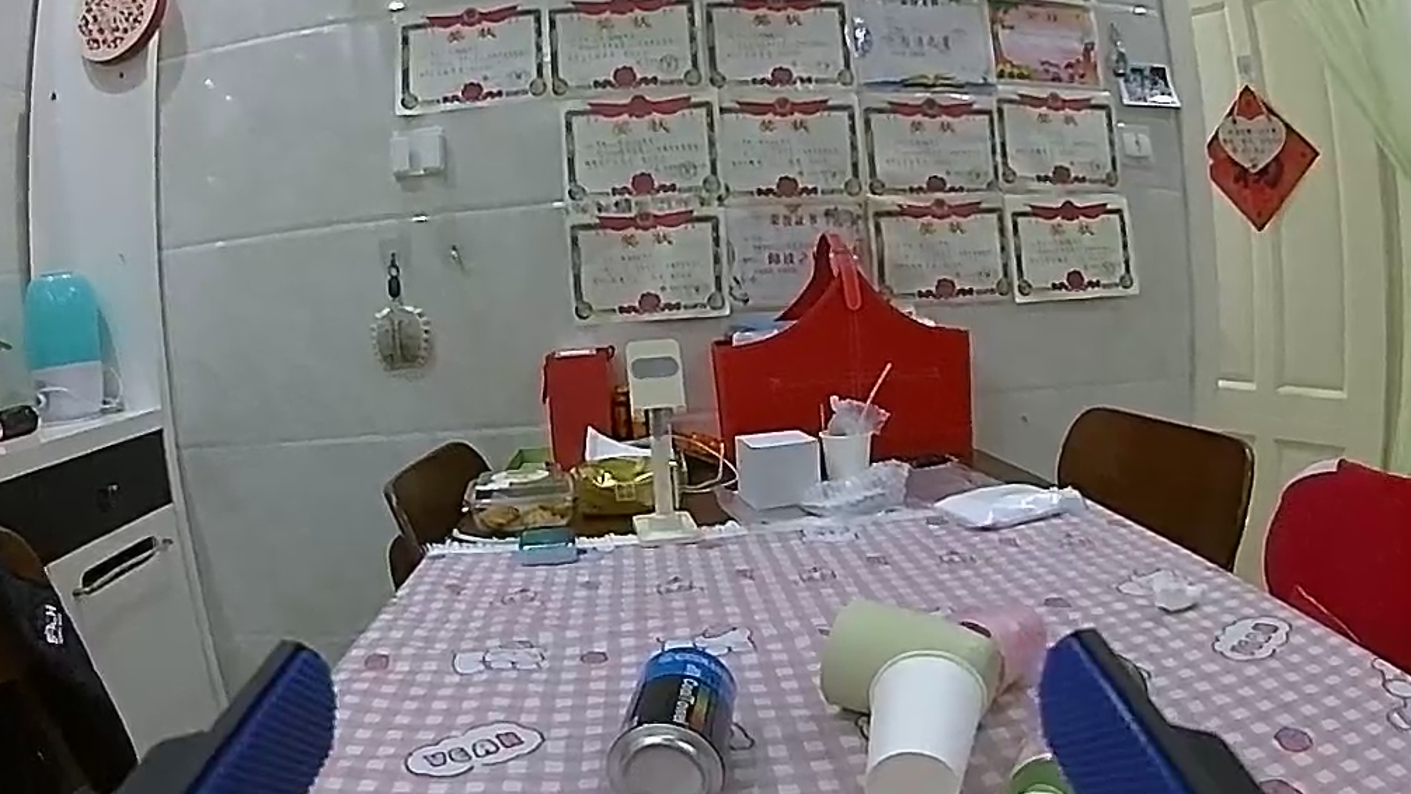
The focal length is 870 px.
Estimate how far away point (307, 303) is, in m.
1.494
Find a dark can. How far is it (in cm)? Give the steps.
Location: (672, 749)
Edges: (627, 713), (729, 754)
Size in the image = √((729 − 627)² + (754 − 713)²) = 110 px
Actual size ≈ 6.0 cm
Depth = focal length × actual size ÷ size in the image = 870 × 6.0 ÷ 110 = 47.5 cm
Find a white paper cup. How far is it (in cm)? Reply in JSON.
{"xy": [929, 704], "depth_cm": 44.8}
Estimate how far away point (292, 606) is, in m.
1.552
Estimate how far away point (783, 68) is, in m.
1.488
